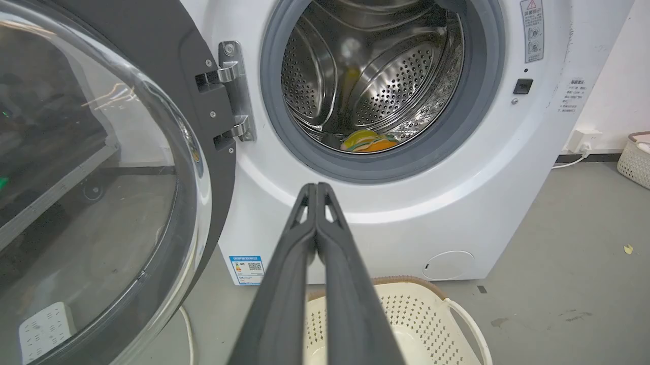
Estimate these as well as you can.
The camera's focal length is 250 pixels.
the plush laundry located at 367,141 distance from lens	58 cm
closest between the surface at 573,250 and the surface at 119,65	the surface at 119,65
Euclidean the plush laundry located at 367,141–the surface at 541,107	31 cm
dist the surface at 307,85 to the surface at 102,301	63 cm
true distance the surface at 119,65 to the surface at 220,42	19 cm
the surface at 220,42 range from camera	32 cm
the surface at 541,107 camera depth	35 cm
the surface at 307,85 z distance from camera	71 cm
